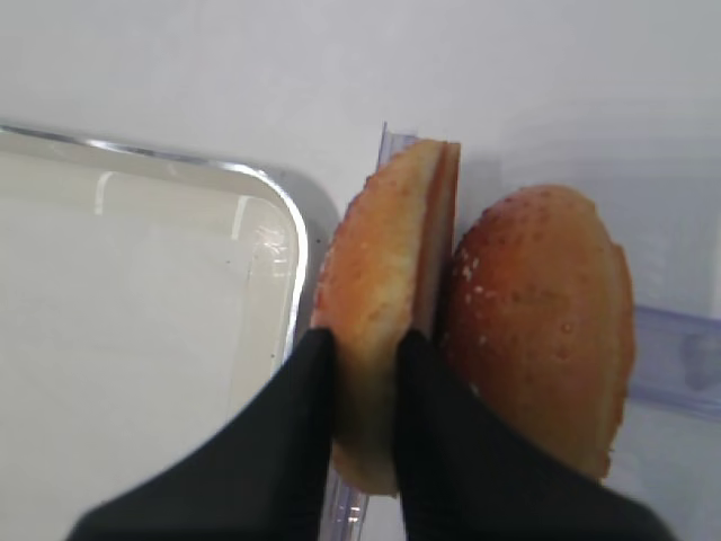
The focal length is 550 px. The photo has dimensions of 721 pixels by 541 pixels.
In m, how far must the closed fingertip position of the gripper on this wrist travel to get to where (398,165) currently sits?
0.051

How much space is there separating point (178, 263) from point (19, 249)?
0.237ft

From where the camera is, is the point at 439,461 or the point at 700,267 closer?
the point at 439,461

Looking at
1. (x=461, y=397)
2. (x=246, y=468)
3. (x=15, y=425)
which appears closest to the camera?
(x=246, y=468)

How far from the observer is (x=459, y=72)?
20.6 centimetres

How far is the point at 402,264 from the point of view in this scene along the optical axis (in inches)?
4.62

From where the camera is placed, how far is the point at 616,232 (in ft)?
0.647

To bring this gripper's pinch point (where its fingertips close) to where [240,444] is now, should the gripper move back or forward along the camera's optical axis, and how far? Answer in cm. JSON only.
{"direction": "back", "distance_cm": 4.8}

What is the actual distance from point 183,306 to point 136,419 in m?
0.053

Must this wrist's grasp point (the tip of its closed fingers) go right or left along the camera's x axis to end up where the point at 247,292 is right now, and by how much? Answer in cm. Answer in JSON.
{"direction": "left", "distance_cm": 4.6}

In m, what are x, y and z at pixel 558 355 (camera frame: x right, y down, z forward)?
(0.040, 0.021, 0.114)

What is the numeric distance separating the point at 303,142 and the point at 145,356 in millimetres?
110

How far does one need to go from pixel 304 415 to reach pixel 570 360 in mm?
59

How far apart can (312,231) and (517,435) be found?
0.489ft

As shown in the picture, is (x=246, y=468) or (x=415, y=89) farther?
(x=415, y=89)

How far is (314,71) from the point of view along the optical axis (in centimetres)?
21.5

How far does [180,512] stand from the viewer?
56mm

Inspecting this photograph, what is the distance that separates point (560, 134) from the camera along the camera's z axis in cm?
19.9

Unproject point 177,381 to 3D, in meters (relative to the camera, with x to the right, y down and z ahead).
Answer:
(-0.077, 0.053, 0.228)

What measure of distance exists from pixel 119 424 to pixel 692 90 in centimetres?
25.4

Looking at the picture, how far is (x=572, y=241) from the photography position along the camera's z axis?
0.405 ft

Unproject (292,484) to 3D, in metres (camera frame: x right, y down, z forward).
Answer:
(-0.008, 0.027, 0.065)

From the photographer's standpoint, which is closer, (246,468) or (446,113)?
(246,468)

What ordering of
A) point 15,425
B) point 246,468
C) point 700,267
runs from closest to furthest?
1. point 246,468
2. point 700,267
3. point 15,425

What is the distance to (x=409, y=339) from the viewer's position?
11.1 cm

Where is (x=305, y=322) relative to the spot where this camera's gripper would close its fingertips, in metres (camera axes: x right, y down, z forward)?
(-0.022, 0.002, 0.087)

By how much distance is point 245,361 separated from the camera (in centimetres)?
22.3
